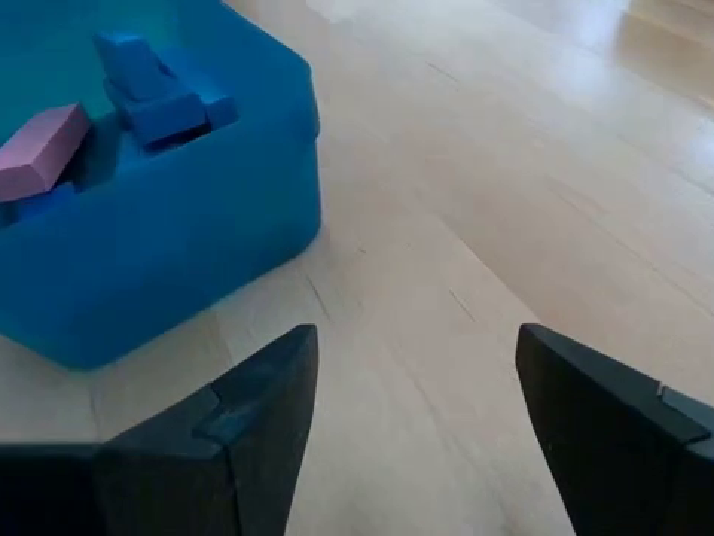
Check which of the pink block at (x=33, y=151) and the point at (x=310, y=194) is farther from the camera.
The pink block at (x=33, y=151), I'd say.
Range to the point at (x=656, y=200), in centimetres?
Depth: 18.4 centimetres.
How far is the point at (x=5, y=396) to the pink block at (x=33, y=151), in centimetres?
Just about 10.2 centimetres.
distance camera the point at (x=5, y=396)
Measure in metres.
Estimated at 0.174 metres.
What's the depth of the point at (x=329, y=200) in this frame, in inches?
8.4 inches, roughly.
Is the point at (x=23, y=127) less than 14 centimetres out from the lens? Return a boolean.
false
